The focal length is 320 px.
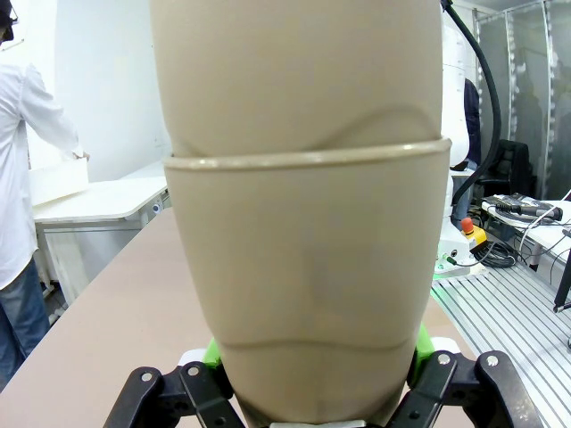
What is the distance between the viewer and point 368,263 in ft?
0.21

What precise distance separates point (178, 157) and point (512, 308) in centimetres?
82.1

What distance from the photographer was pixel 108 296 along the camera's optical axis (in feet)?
1.62

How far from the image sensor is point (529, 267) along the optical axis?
2.577 feet

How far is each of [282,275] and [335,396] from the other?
1.77 inches

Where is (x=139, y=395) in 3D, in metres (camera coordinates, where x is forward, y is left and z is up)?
(0.080, 0.044, -0.053)

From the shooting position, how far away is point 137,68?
267.5 cm

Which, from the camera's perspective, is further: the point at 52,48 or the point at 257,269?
the point at 52,48

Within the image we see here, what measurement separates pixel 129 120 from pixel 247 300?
3.06 metres

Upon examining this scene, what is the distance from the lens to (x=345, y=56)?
0.05 metres

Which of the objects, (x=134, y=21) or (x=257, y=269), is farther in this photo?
(x=134, y=21)

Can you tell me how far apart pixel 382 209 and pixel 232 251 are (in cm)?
3.1

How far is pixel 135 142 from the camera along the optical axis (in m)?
2.74

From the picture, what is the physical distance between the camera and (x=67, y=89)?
1722 mm

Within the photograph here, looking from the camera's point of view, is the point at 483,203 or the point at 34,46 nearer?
the point at 483,203

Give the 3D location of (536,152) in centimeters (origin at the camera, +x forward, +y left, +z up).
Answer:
(269.4, -269.8, 71.7)

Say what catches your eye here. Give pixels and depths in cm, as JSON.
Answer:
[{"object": "khaki cups", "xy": [308, 268], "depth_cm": 6.5}]

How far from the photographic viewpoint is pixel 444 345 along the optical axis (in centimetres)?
9.9
